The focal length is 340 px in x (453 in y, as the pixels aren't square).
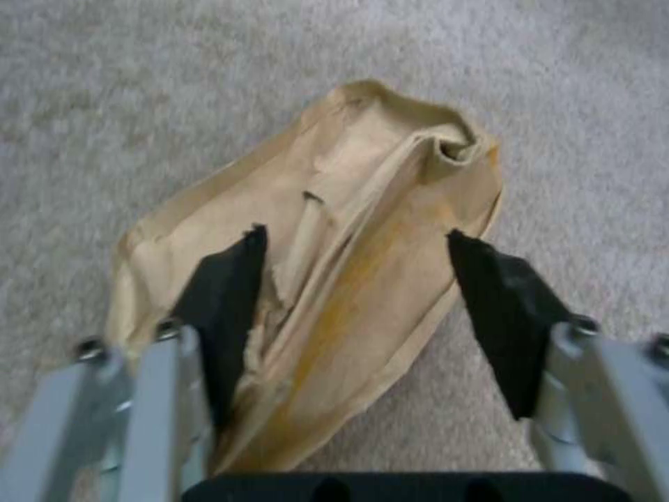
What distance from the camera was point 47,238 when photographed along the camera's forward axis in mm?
128

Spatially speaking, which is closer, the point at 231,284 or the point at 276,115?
the point at 231,284

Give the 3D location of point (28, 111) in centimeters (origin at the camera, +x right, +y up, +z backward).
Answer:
(-12.7, 4.3, -14.0)

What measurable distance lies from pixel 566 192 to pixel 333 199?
167 mm

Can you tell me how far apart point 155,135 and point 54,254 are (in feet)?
0.176

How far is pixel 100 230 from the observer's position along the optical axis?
0.135 m

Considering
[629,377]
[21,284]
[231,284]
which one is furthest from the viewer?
[21,284]

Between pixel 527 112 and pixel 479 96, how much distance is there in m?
0.038

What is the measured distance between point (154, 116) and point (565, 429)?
0.573ft

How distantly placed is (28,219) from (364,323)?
13.4 centimetres

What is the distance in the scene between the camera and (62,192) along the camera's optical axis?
134 mm

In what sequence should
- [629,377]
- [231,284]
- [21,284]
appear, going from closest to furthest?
[629,377] → [231,284] → [21,284]

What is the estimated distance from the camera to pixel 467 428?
0.154 m

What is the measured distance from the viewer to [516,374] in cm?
9.2

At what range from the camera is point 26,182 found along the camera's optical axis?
0.433 feet

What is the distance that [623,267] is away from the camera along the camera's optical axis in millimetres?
213

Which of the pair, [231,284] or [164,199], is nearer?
[231,284]

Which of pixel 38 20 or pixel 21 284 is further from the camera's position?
pixel 38 20

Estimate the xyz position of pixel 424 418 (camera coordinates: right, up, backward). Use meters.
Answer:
(0.039, -0.055, -0.150)

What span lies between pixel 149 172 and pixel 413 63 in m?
0.157

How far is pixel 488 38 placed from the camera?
24.0 cm

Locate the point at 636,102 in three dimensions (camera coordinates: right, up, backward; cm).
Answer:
(23.9, 8.9, -27.0)

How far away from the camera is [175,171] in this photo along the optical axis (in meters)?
0.150
